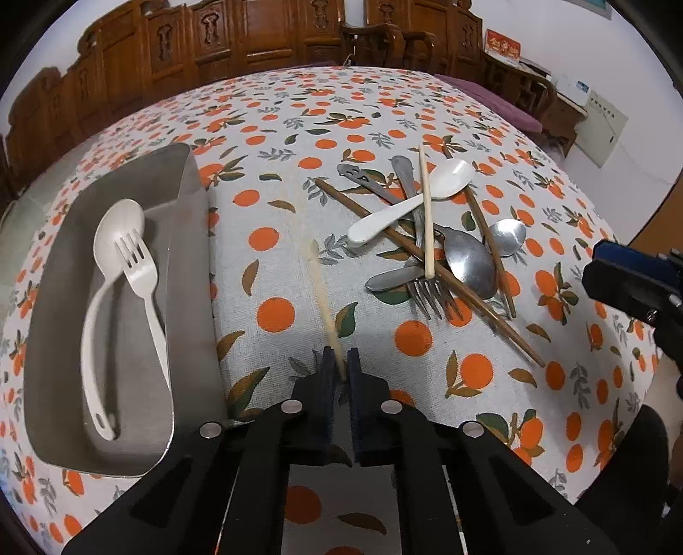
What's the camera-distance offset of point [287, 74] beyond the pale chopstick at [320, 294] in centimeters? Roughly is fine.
27
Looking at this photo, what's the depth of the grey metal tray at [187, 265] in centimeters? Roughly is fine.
12
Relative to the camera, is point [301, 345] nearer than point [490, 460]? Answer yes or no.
no
